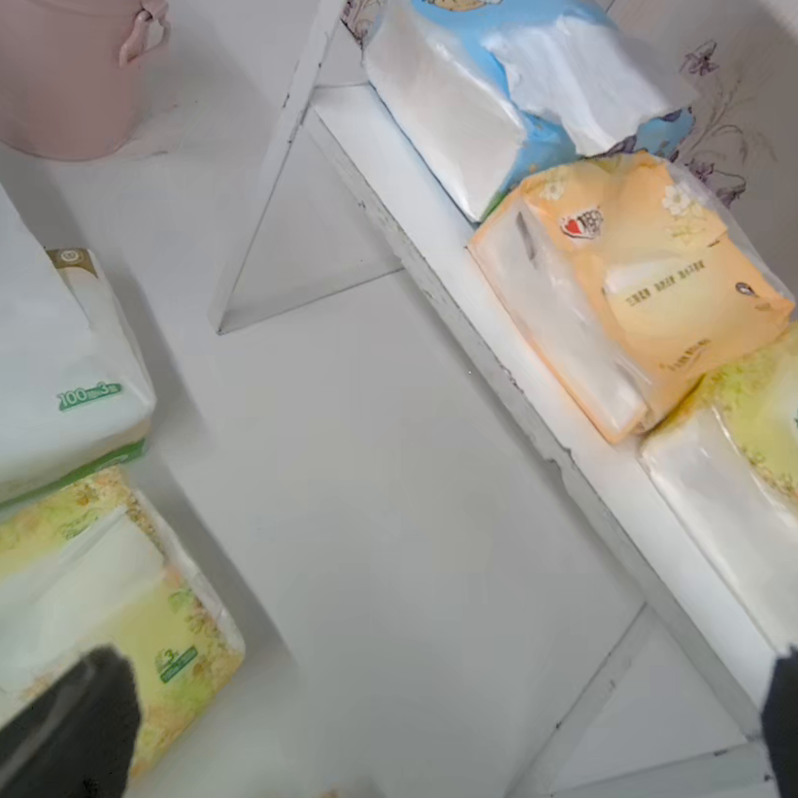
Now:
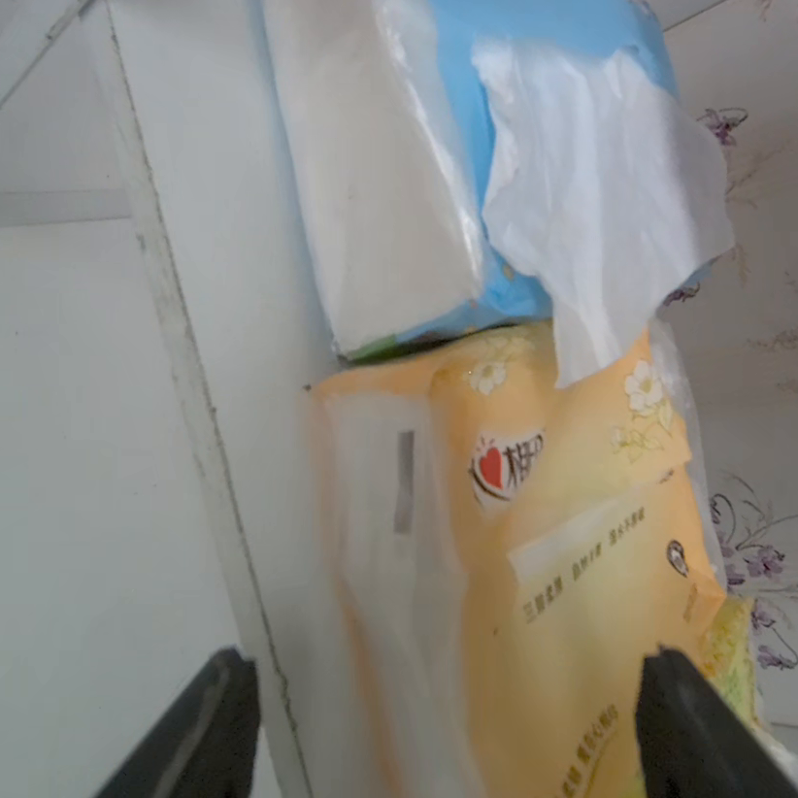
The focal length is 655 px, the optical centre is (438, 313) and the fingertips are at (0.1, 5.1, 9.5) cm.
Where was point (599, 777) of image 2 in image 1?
[706, 363]
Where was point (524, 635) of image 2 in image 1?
[630, 309]
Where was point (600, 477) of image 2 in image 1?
[662, 247]
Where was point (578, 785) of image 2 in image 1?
[688, 359]
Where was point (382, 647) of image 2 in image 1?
[548, 334]
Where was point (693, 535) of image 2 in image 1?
[755, 278]
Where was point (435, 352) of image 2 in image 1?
[518, 186]
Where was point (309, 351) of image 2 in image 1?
[459, 230]
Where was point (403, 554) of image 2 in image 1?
[539, 270]
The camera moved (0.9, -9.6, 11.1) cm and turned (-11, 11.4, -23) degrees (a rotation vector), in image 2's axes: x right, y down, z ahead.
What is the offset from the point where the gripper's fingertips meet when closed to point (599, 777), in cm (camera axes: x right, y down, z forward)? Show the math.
Same point in image 1: (706, 363)
Lens distortion: small
Corrected for the turn = (706, 363) rotated by (11, -11.4, 23) degrees = (551, 310)
Shift in y = 310 − 777 = -467 px
Pixels from centre = 310 − 313 = -3 px
Depth = (focal length × move down − pixels from centre × move ahead) ÷ shift = (655 × (-9.6) − (-3) × 11.1) ÷ (-467) = (-6288 − (-33.3)) ÷ (-467) = -6254.7 ÷ (-467) = 13.4 cm
Right of the camera ≈ 3.3 cm
Down from the camera ≈ 8.9 cm
From the fingertips = (right, down, depth) − fingertips = (3.3, 8.9, 13.4) − (0.1, 5.1, 9.5) = (3.2, 3.8, 3.9) cm
Between the fingers? no
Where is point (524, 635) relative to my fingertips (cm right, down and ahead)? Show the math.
Same point in image 1: (630, 309)
Lens distortion: small
Corrected for the turn = (630, 309) rotated by (11, -11.4, 23) degrees = (510, 236)
Shift in y = 236 − 635 = -399 px
Pixels from centre = 236 − 313 = -77 px
Depth = (focal length × move down − pixels from centre × move ahead) ÷ shift = (655 × (-9.6) − (-77) × 11.1) ÷ (-399) = (-6288 − (-854.7)) ÷ (-399) = -5433.3 ÷ (-399) = 13.6 cm
Right of the camera ≈ 1.8 cm
Down from the camera ≈ 6.3 cm
From the fingertips = (right, down, depth) − fingertips = (1.8, 6.3, 13.6) − (0.1, 5.1, 9.5) = (1.7, 1.2, 4.1) cm
Between the fingers? no
